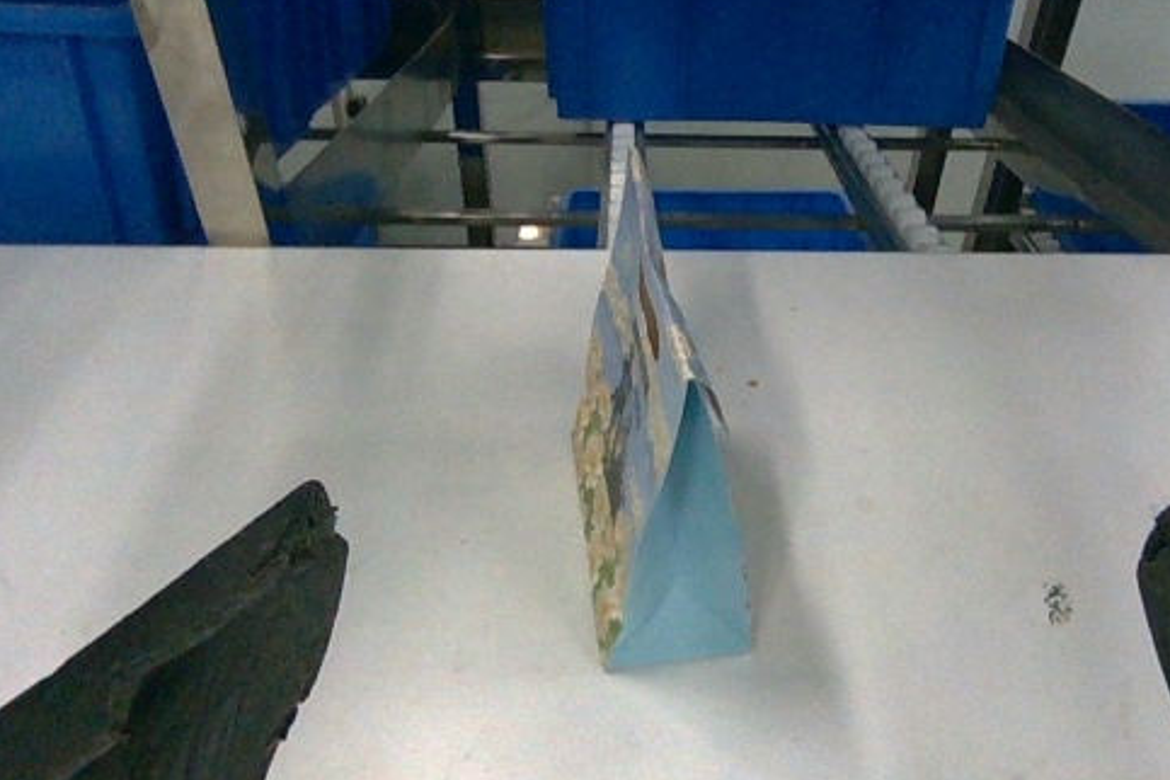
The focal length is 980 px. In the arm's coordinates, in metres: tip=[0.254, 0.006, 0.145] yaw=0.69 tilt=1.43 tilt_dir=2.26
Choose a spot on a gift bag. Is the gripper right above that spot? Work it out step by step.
Gift bag: pixel (664, 534)
Where the gripper would land: below the image
Error right in the image ≈ -0.009 m
Error up in the image ≈ 0.132 m
Image right, in the arm's axes = (cos(yaw), sin(yaw)) = (cos(0.69), sin(0.69)) = (0.771, 0.637)
Image up, in the arm's axes = (-sin(yaw), cos(yaw)) = (-0.637, 0.771)
Move = error right × image right + error up × image up = -0.009 × (0.771, 0.637) + 0.132 × (-0.637, 0.771) = (-0.091, 0.096) m
New position = tip + move = (0.254, 0.006) + (-0.091, 0.096) = (0.163, 0.102) m
Distance to move = √((-0.091)² + 0.096²) = 0.132 m
Lined up (within 0.02 m)? 0.132 ≥ 0.02, so no
